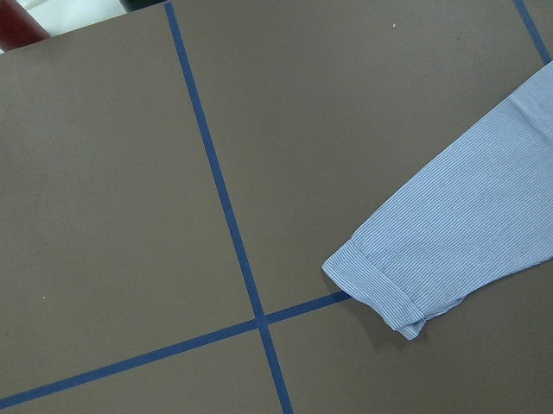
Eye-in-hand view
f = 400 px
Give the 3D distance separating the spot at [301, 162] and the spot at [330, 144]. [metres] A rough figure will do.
~0.04 metres

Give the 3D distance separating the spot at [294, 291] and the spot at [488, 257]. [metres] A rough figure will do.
~0.21 metres

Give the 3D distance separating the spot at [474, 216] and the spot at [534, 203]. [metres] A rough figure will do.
~0.07 metres

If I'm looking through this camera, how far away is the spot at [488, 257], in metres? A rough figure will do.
~0.42 metres

